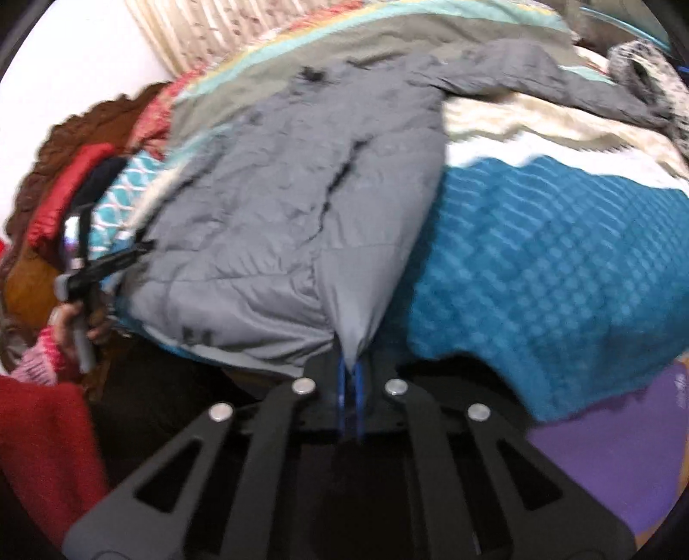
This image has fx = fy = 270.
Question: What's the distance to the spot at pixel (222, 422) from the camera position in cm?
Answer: approx. 6.1 centimeters

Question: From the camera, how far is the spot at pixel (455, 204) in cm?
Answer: approx. 17.1 centimeters

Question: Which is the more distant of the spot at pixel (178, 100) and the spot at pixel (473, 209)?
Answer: the spot at pixel (178, 100)

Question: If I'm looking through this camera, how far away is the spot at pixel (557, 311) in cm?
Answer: approx. 10.3 centimeters

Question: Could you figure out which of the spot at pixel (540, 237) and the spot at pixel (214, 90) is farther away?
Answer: the spot at pixel (214, 90)

